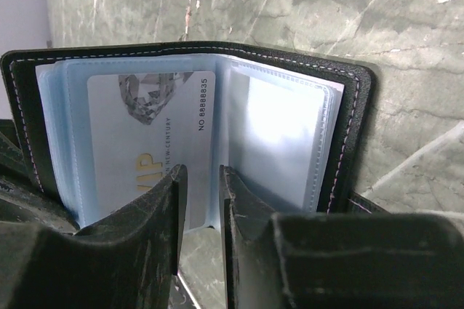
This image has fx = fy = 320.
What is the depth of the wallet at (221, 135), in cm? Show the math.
True size ≈ 12.5 cm
Edge pixels: (18, 135), (359, 135)
Apparent size = 359 - 18 = 341 px
Distance = focal length × true size / apparent size = 320 × 12.5 / 341 = 11.7 cm
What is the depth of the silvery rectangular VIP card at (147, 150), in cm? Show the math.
True size ≈ 5.1 cm
Edge pixels: (93, 150), (210, 150)
Apparent size = 210 - 93 = 117 px
Distance = focal length × true size / apparent size = 320 × 5.1 / 117 = 13.9 cm
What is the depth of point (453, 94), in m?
0.076
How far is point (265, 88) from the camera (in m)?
0.118
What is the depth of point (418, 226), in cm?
3.3
